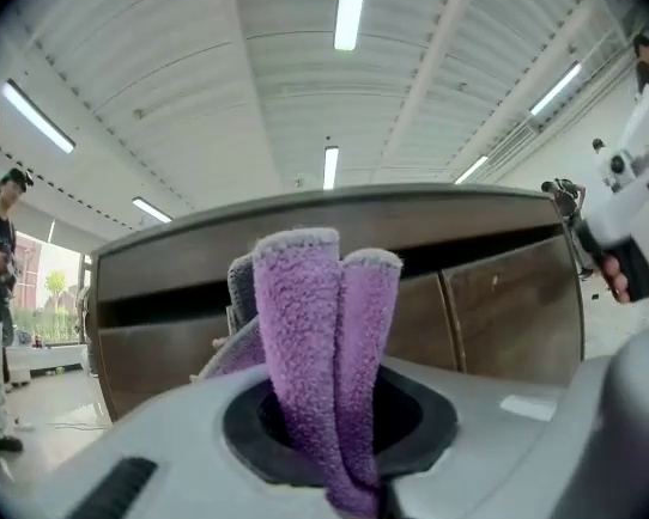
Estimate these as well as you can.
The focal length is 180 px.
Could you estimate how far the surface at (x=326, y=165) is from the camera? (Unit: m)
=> Close to 2.494 m.
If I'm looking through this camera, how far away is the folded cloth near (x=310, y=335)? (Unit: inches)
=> The depth is 2.9 in.
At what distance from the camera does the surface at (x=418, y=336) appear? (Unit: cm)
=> About 13.6 cm.
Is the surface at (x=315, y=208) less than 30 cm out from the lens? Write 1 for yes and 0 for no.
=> 1
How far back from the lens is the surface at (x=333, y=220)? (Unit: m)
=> It's 0.155 m away.
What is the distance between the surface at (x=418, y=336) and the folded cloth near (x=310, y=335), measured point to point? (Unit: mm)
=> I'd say 110 mm.
